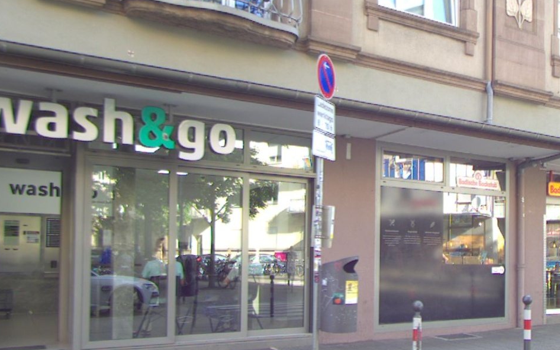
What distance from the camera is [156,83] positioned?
6837mm

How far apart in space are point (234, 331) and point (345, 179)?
268cm

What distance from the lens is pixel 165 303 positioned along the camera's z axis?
7407 mm

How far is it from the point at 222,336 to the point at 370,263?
253cm

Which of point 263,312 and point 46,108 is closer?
point 46,108

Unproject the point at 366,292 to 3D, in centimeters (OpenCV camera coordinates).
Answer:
(133, 172, 869)

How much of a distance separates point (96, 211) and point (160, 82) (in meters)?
5.95

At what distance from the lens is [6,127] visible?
21.5 feet

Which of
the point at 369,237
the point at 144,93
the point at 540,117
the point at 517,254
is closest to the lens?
the point at 144,93

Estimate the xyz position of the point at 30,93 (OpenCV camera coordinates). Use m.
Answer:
(-2.81, -0.87, 7.22)

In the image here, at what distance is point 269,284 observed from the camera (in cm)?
1174

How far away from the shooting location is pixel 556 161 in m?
10.9

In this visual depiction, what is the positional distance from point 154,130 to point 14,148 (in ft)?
5.60

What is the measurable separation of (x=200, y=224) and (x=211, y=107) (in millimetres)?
7488

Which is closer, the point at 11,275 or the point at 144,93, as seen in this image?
the point at 144,93

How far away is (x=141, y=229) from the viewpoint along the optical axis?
46.2ft

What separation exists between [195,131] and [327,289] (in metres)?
2.91

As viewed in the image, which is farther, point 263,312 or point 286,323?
point 263,312

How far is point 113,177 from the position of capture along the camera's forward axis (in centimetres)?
766

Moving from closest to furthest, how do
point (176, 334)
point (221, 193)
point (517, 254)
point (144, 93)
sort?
1. point (144, 93)
2. point (176, 334)
3. point (517, 254)
4. point (221, 193)

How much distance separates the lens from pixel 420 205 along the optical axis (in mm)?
9249

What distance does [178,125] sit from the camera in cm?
726

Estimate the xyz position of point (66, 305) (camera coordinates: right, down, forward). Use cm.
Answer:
(-261, 156, 746)
